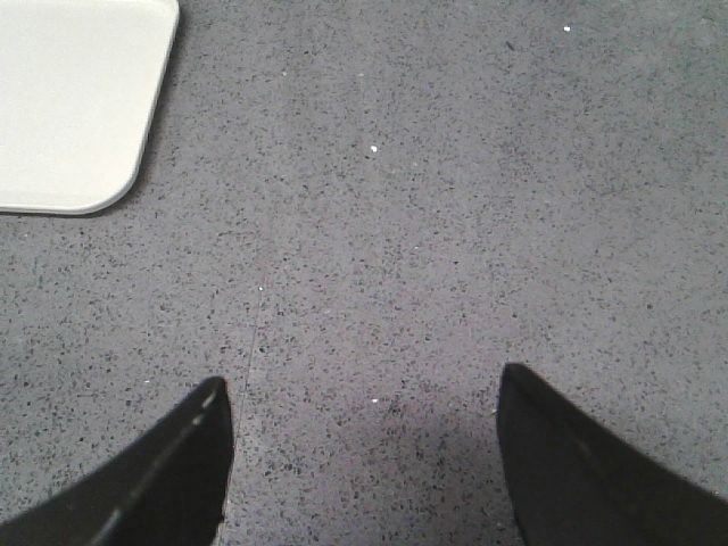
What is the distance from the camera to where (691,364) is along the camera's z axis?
32.4 cm

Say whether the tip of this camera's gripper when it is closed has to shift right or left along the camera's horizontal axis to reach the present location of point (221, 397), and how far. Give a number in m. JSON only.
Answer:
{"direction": "left", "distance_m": 0.029}

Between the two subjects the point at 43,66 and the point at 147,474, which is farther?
the point at 43,66

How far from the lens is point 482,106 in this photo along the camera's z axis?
16.42 inches

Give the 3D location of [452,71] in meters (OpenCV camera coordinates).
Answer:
(0.071, -0.146, 0.434)

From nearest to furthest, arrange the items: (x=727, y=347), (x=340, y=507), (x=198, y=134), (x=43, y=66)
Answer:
(x=340, y=507) < (x=727, y=347) < (x=198, y=134) < (x=43, y=66)

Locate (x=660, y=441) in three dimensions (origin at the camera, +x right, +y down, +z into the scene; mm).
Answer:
(161, 98, 303)

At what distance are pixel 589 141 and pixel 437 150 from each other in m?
0.110

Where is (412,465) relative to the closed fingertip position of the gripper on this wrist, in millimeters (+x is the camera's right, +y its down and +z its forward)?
(24, 76, 178)

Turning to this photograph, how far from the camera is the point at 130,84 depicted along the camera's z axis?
41.7 cm

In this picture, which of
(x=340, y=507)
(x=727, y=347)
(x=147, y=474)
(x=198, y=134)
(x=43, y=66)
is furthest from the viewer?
(x=43, y=66)

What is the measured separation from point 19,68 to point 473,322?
379 millimetres

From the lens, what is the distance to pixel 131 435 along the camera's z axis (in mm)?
298

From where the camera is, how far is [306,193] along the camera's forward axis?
0.375m

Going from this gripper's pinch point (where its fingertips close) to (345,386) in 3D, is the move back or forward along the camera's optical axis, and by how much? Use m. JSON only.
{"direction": "forward", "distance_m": 0.197}

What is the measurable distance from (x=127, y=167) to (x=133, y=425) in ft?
0.543

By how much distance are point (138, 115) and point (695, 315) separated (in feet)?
1.280

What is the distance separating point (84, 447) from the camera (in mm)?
294

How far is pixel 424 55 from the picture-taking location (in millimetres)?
442

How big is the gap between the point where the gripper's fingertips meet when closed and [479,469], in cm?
20.3

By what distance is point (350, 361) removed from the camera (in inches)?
12.60

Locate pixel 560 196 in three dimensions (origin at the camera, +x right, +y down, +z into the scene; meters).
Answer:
(0.135, -0.043, 0.379)

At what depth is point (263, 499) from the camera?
0.285m

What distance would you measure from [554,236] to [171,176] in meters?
0.257

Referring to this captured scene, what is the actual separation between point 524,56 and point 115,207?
32.4 cm

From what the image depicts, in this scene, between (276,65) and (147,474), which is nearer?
(147,474)
